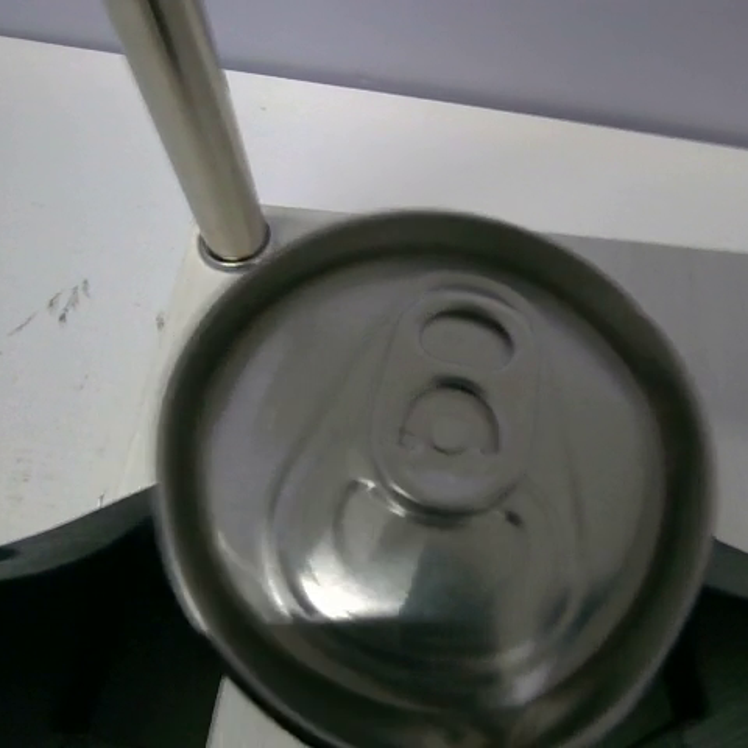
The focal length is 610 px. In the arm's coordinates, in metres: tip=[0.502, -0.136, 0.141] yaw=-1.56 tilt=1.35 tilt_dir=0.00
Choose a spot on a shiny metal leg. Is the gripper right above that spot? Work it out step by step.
Shiny metal leg: at (165, 38)
Going straight down, the gripper lands at: (385, 549)
Gap right in the image ≈ -0.063 m
Gap up in the image ≈ 0.092 m
Image right, in the arm's axes = (cos(yaw), sin(yaw)) = (cos(-1.56), sin(-1.56)) = (0.011, -1.000)
Image up, in the arm's axes = (-sin(yaw), cos(yaw)) = (1.000, 0.011)
Move = gap right × image right + gap up × image up = -0.063 × (0.011, -1.000) + 0.092 × (1.000, 0.011) = (0.091, 0.064) m
Target = tip + move = (0.502, -0.136) + (0.091, 0.064) = (0.593, -0.072) m
Length of the move = √(0.091² + 0.064²) = 0.111 m
Lined up (within 0.02 m)? 0.111 ≥ 0.02, so no
